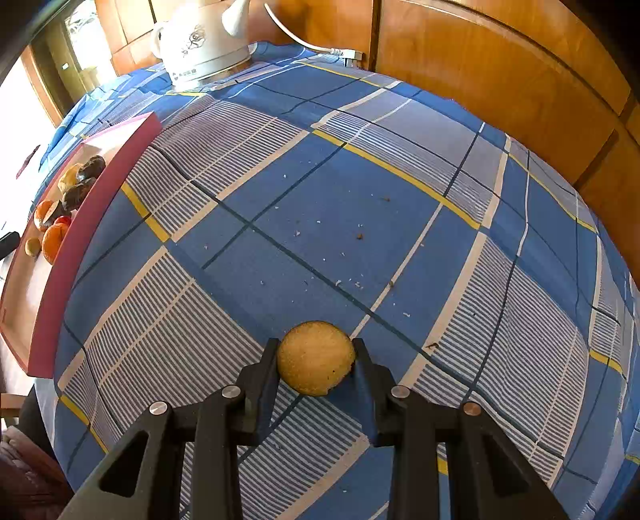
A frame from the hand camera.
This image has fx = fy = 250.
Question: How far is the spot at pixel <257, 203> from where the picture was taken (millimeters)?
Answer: 164 mm

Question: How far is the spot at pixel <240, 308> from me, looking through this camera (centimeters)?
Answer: 13.4 cm

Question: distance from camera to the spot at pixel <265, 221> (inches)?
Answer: 6.2 in

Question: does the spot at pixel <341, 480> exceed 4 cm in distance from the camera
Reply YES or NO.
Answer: YES

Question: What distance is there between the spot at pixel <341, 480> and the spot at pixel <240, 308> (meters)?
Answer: 0.111 m

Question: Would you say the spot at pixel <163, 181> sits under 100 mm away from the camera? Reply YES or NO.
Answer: NO

